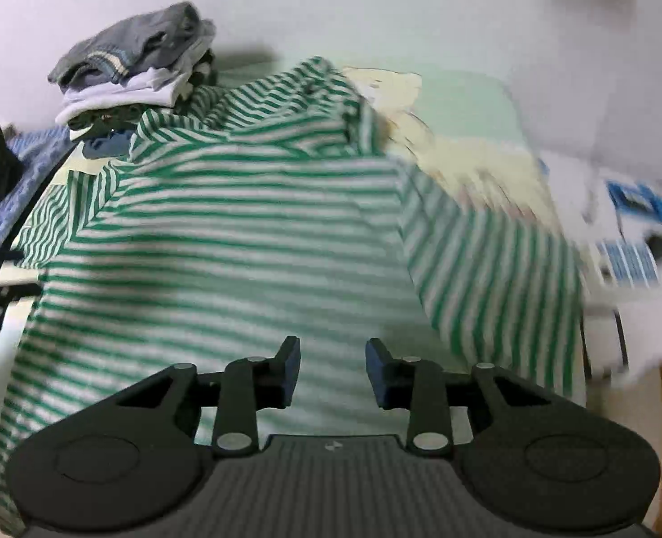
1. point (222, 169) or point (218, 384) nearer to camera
point (218, 384)
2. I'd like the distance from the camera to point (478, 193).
11.9 in
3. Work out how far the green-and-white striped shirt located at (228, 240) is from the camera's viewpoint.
10.9 in
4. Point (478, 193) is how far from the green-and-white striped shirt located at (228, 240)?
9.5 in
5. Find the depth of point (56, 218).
13.3 in
